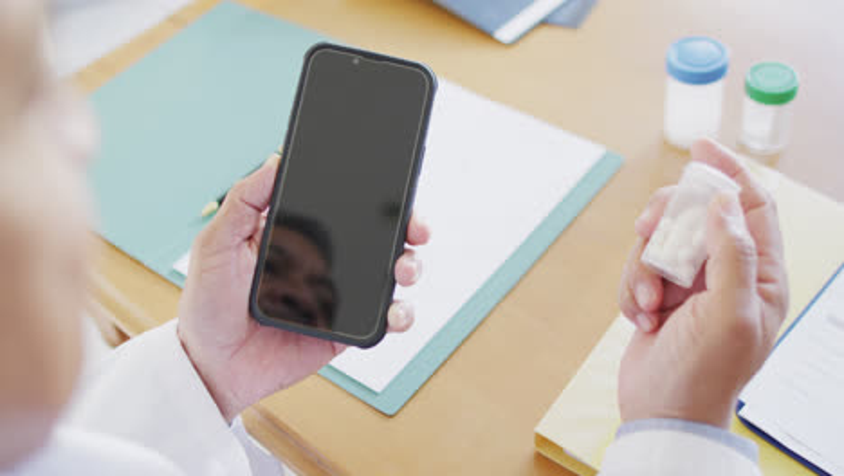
The breadth of the smartphone at (343, 195) is about 7 cm.
In reality, the black phone case at (404, 210) is 7 cm wide.
The z-distance from the camera to the black phone case at (404, 210) is 67 cm.
Along the camera's viewing axis, the white pill bottle at (686, 226) is 64 cm out.
The bigger of the two, the white pill bottle at (686, 226) or the black phone case at (404, 210), is the black phone case.
The actual length of the smartphone at (343, 195) is close to 16 cm.
For the blue bottle cap at (698, 60), the width is 4 cm.
Physically, the clear plastic container with blue lid at (695, 89) is about 7 cm in length.
